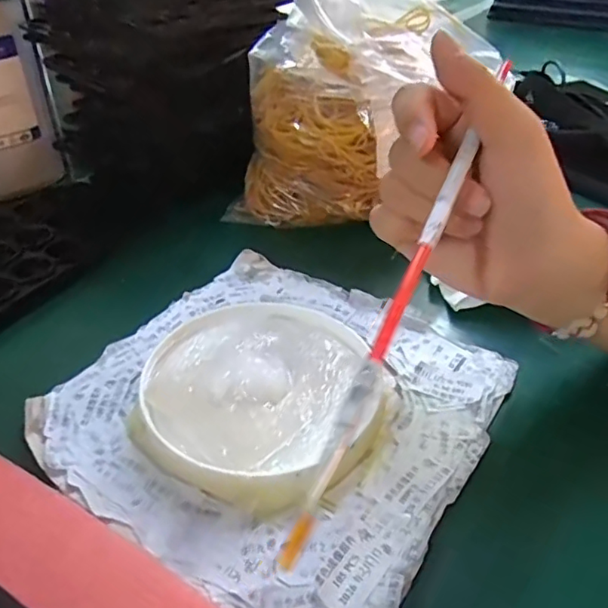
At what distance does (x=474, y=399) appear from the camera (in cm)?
29.0

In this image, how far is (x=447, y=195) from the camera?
0.21 meters

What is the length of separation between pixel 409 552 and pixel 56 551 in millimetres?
139

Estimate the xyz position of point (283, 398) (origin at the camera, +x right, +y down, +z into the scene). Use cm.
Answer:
(-1.0, 4.7, 27.6)

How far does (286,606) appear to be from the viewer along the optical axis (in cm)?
20.5

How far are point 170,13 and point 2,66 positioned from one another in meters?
0.14

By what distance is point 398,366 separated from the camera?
31.1 cm

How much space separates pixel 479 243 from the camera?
0.826 ft

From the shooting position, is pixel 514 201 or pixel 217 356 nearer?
pixel 514 201

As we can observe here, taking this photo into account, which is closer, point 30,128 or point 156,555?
point 156,555

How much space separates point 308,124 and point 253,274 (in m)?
0.11

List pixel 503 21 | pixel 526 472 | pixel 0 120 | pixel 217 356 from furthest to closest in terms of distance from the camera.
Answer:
pixel 503 21 > pixel 0 120 > pixel 217 356 > pixel 526 472

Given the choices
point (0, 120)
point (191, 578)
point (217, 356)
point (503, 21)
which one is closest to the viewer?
point (191, 578)

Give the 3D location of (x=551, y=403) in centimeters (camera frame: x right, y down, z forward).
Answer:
(13.3, 5.4, 29.7)

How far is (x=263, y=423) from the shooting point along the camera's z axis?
0.27m

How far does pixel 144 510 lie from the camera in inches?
9.37

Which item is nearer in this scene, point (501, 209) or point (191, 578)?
point (191, 578)

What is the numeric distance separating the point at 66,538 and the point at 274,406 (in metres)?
0.10

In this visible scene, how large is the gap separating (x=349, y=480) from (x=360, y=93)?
0.24 m

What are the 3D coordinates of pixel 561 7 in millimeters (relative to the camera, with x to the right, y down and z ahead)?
(496, -572, 1063)

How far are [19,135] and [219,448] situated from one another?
1.118ft

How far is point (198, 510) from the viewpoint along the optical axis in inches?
9.37

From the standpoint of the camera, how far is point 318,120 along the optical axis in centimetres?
38.5
